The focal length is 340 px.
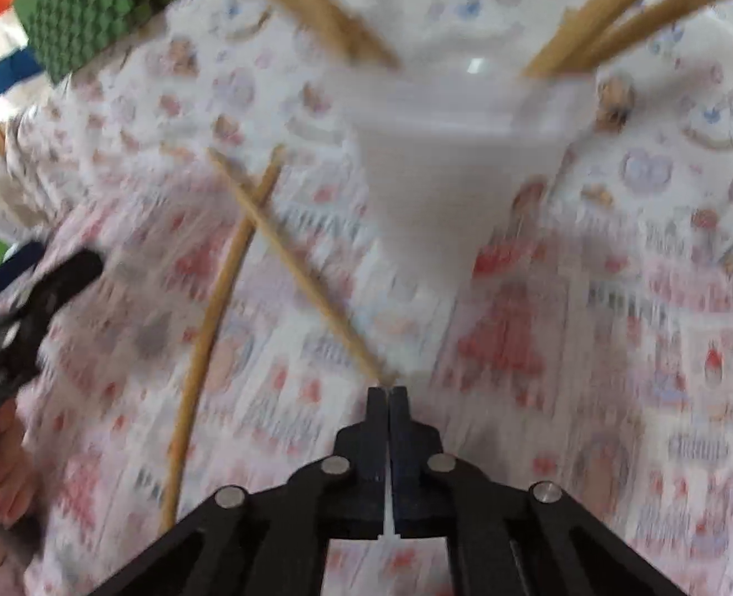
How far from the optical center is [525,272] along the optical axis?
0.15m

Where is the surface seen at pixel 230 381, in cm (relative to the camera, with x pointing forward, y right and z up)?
(14.5, -6.3, -3.8)

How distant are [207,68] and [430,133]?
192mm

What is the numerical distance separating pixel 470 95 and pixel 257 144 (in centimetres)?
20.2

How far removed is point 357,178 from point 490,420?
16.1cm

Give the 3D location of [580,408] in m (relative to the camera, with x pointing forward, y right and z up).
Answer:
(0.115, 0.088, -0.045)

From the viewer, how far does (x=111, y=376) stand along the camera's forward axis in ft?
0.51

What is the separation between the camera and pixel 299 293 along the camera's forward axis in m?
0.17

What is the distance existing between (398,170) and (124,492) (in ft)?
0.62

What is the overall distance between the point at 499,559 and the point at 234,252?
0.626 ft

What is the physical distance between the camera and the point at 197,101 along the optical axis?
0.20 m

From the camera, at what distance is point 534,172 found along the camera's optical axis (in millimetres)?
89

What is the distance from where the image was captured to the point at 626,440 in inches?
4.03

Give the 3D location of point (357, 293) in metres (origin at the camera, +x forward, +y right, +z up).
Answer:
(0.161, -0.004, 0.002)

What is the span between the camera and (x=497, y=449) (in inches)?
4.45

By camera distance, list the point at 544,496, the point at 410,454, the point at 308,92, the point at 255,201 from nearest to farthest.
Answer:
the point at 544,496 → the point at 410,454 → the point at 308,92 → the point at 255,201

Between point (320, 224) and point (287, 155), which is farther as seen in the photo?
point (287, 155)

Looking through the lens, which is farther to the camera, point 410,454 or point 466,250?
point 466,250

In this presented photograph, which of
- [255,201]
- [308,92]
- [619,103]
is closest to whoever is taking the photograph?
[619,103]

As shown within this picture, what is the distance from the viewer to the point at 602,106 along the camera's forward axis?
12.0 cm

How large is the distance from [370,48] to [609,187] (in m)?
0.16

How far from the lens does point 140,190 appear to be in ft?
0.85
